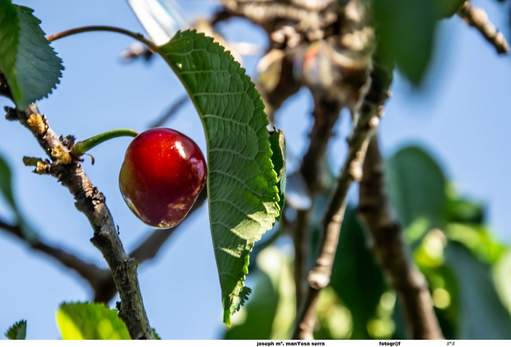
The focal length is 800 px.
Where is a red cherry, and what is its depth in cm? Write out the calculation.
Position in the image: (162, 176)
Endpoints: (155, 226), (169, 129)
Span in pixels = sqrt((169 - 155)**2 + (226 - 129)**2) = 98 px
Physical span ~ 2.2 cm
Depth = focal length * physical span / span in pixels = 800 * 2.2 / 98 = 18.0 cm
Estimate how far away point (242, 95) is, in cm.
16.9
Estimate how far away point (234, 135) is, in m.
0.171
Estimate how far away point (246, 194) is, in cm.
16.6
